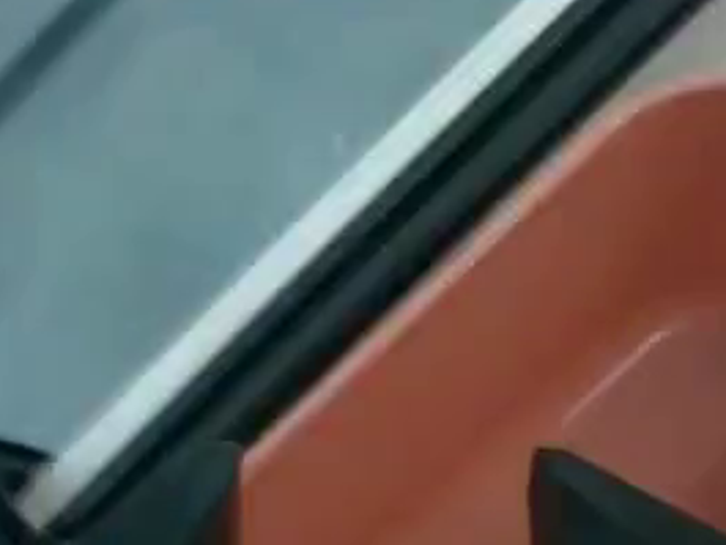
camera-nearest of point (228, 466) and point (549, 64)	Point (228, 466).
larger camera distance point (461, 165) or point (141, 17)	Point (141, 17).
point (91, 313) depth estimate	1.28 m.
